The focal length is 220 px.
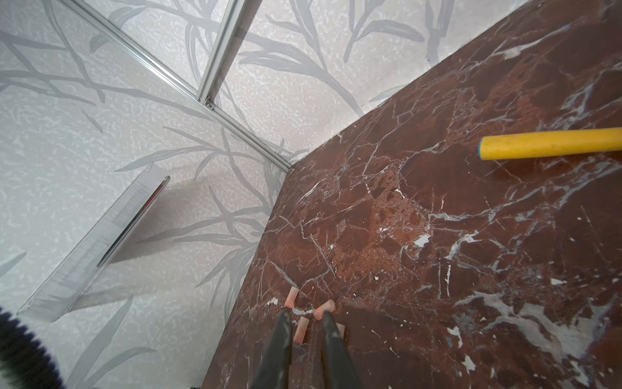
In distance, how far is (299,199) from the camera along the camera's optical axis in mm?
652

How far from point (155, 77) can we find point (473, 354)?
970 mm

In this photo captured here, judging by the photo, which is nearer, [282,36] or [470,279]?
[470,279]

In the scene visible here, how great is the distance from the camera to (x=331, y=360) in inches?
2.58

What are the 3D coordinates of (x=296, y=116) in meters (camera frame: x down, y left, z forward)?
(-0.248, 0.023, 0.726)

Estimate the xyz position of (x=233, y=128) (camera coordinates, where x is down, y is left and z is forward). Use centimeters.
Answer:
(-24.1, 26.3, 82.8)

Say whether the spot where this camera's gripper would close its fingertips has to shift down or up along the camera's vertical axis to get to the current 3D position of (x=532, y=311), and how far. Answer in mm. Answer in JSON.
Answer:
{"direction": "down", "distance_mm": 38}

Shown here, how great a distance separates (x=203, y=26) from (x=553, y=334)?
809 mm

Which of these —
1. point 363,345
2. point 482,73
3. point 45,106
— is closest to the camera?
point 363,345

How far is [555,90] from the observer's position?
24.9 cm

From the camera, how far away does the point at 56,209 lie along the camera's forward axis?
527mm

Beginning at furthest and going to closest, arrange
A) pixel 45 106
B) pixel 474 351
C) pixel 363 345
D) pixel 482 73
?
pixel 45 106
pixel 482 73
pixel 363 345
pixel 474 351

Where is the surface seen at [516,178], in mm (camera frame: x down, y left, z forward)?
(-18, -231, 236)

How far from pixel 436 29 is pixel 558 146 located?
1.182ft

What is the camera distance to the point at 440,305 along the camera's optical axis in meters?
0.231

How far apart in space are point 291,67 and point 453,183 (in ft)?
1.638

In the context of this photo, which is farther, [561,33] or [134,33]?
[134,33]

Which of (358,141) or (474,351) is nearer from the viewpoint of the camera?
(474,351)

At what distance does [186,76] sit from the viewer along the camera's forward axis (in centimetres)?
73.4

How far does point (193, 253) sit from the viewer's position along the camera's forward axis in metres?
0.675

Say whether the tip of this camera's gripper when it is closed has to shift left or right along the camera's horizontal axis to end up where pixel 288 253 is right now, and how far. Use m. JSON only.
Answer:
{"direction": "left", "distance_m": 0.036}

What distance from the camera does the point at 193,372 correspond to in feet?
1.981

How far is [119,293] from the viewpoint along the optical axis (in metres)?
0.557

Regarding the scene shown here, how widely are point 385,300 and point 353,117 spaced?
510 millimetres

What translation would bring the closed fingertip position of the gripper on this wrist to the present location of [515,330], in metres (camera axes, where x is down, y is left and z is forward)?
(0.053, -0.177, 0.086)

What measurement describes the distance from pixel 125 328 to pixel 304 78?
2.518ft

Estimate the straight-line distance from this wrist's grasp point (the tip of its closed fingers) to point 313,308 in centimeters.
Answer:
31.4
